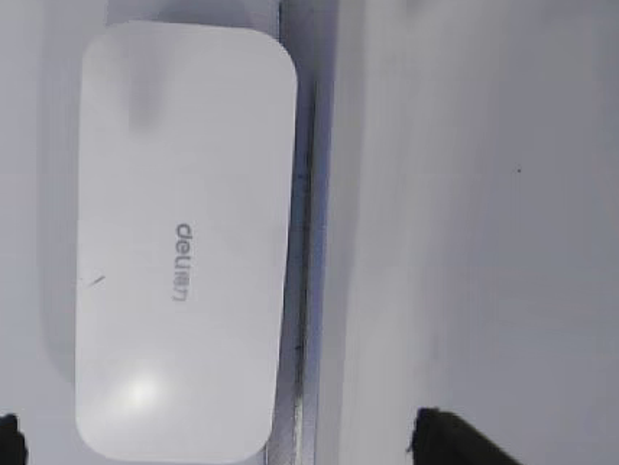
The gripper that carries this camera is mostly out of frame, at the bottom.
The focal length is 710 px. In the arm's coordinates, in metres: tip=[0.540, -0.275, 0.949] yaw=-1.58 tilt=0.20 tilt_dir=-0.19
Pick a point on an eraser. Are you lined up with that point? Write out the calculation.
Eraser: pixel (213, 420)
Spot straight below the gripper: (200, 326)
Error right in the image ≈ 0.004 m
Error up in the image ≈ -0.030 m
Image right, in the arm's axes = (cos(yaw), sin(yaw)) = (cos(-1.58), sin(-1.58)) = (-0.009, -1.000)
Image up, in the arm's axes = (-sin(yaw), cos(yaw)) = (1.000, -0.009)
Move = error right * image right + error up * image up = 0.004 * (-0.009, -1.000) + (-0.030) * (1.000, -0.009) = (-0.030, -0.004) m
Target = tip + move = (0.540, -0.275) + (-0.030, -0.004) = (0.510, -0.279) m
Length of the move = sqrt((-0.030)^2 + (-0.004)^2) = 0.030 m
Lined up (within 0.02 m)? 0.030 >= 0.02, so no
